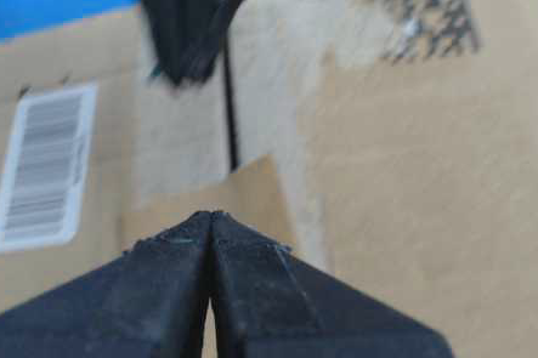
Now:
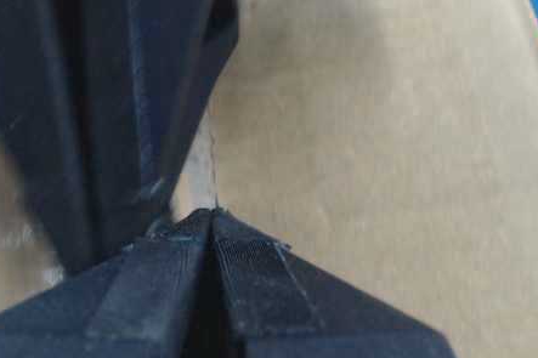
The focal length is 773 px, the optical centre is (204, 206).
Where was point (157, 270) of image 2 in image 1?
on the gripper
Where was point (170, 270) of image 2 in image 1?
on the gripper
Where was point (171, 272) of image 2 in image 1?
on the gripper
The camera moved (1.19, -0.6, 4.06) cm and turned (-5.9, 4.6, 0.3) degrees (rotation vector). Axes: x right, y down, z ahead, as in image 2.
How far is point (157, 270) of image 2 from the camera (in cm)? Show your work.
Same point in image 1: it moves with the camera, so can't triangulate
Depth ≈ 10.4 cm
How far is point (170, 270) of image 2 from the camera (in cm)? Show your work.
Same point in image 1: it moves with the camera, so can't triangulate
Depth ≈ 10.4 cm
